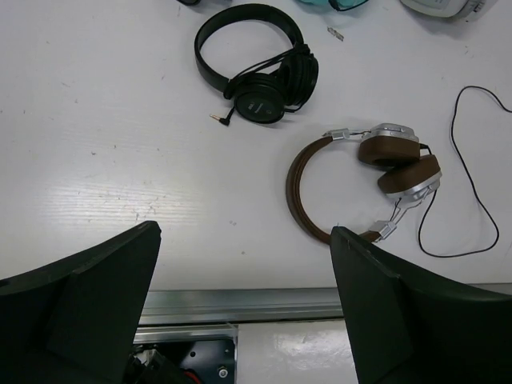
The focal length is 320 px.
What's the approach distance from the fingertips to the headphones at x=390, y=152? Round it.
approximately 22 cm
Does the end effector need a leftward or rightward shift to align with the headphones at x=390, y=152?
right
